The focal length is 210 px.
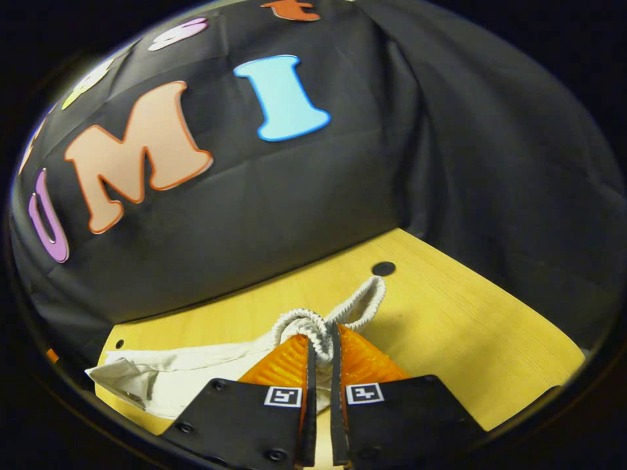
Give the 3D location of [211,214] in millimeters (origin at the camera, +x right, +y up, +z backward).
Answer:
(-222, 52, -418)

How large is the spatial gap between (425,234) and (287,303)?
50.2 centimetres

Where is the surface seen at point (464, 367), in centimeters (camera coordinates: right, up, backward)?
(20.1, -20.0, -16.8)

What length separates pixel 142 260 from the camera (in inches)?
15.32

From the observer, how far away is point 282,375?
0.249 ft

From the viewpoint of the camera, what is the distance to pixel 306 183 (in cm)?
45.6

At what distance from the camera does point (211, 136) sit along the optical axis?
1.186 ft

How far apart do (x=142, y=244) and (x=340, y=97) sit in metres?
0.63

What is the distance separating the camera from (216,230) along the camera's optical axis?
43.3 cm

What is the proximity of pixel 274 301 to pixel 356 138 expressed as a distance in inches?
18.60

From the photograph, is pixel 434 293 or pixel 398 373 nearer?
pixel 398 373

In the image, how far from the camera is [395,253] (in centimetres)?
47.7

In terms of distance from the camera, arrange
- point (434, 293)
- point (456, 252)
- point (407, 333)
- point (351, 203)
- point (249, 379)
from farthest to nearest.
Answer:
point (456, 252), point (351, 203), point (434, 293), point (407, 333), point (249, 379)

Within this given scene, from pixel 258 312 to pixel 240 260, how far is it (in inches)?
5.81

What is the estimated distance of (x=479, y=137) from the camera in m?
0.39

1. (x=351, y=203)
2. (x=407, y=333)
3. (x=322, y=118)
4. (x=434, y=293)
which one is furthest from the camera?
(x=351, y=203)

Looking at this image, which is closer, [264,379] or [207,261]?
[264,379]

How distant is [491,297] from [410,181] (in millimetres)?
424

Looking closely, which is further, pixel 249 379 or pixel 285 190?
pixel 285 190

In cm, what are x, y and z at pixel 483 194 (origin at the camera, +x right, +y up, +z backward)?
(52.2, 14.6, -47.7)

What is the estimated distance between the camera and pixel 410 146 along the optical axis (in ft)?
1.65

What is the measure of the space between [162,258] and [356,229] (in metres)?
0.50

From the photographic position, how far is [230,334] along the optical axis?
0.37 metres
